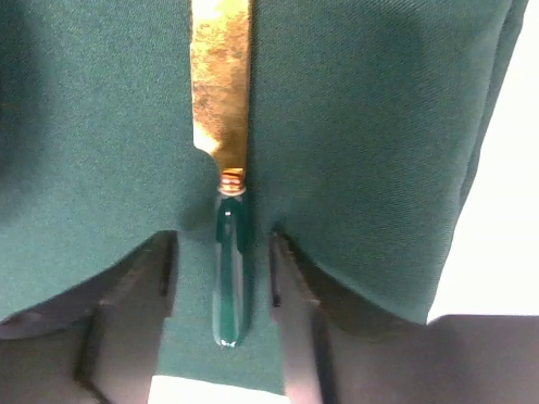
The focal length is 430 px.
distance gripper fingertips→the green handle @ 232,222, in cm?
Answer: 1.4 centimeters
